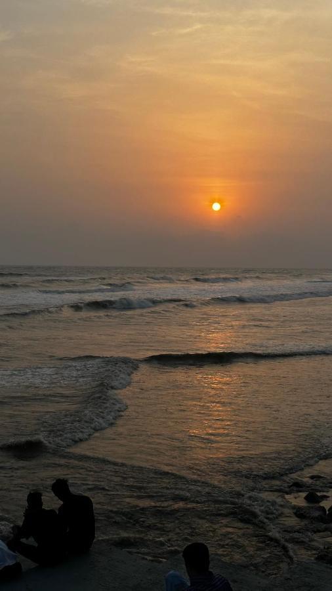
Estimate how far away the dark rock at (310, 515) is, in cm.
714.1
